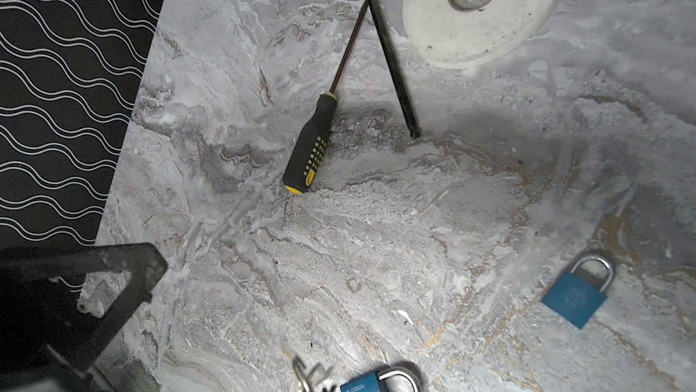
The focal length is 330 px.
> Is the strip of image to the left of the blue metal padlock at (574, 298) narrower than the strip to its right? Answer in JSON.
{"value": "no"}
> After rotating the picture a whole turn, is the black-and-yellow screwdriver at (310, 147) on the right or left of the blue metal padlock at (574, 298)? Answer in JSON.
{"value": "left"}
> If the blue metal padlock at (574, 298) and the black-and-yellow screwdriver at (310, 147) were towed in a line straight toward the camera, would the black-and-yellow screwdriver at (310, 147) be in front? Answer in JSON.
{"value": "no"}
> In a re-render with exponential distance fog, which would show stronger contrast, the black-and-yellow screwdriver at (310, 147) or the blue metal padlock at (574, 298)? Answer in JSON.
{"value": "the blue metal padlock"}
